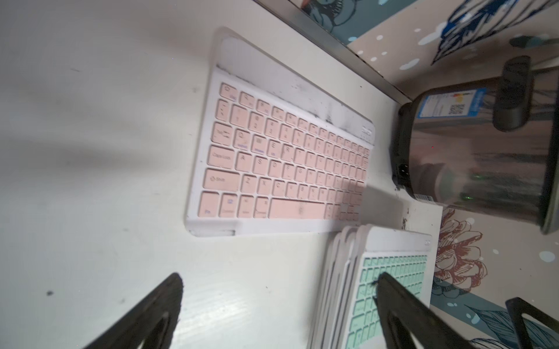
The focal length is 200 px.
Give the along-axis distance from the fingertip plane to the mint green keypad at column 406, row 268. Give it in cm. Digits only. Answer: 14.4
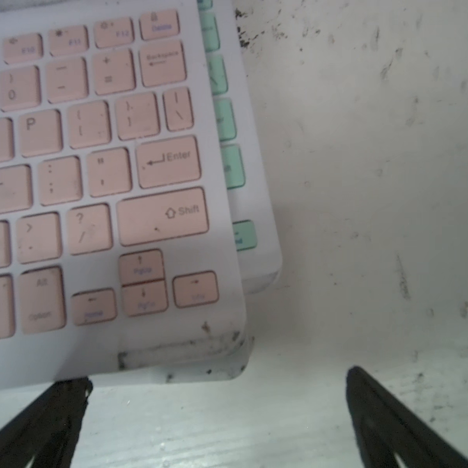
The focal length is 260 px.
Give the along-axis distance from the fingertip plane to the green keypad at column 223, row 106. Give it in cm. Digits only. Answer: 4.7
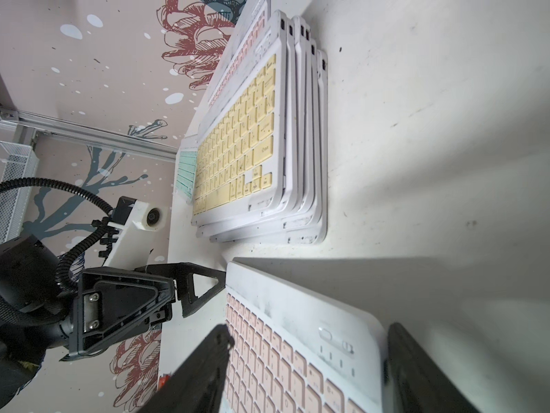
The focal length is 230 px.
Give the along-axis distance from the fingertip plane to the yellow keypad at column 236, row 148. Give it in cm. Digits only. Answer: 16.2
